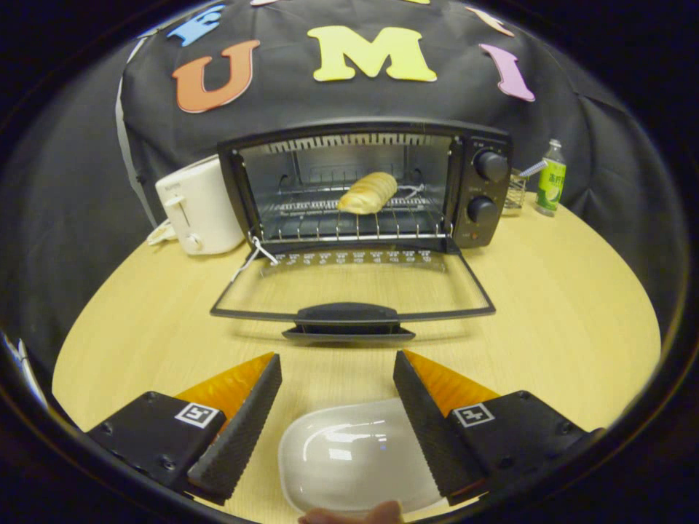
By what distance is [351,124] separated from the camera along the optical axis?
203mm

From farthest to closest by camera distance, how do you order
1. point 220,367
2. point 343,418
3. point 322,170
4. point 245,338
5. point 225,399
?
point 322,170, point 245,338, point 220,367, point 343,418, point 225,399

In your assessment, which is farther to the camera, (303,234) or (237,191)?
(303,234)

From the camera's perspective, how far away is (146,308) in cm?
24.4

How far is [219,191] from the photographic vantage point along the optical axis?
10.99 inches

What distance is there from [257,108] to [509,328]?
0.764 metres

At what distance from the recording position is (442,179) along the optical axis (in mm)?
256

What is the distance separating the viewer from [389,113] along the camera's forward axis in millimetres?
504

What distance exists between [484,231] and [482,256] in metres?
0.048

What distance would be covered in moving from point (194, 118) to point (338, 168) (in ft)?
1.747

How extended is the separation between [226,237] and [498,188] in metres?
0.383

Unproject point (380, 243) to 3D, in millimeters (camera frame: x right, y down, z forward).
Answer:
(41, -28, 304)

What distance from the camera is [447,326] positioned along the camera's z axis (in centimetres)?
20.8

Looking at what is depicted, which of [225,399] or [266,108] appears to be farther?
[266,108]

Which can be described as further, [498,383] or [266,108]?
[266,108]

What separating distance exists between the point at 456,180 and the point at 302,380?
28.0cm

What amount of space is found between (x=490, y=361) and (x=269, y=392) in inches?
7.21

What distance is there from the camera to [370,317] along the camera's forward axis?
0.167 m

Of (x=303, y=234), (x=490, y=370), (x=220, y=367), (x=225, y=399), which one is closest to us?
(x=225, y=399)

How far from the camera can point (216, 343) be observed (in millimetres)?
201

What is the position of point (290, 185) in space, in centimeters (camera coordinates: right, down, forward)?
(-10.9, -16.2, 40.3)

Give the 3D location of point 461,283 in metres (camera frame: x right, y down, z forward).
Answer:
(0.135, 0.029, 0.256)

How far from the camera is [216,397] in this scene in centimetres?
7.8
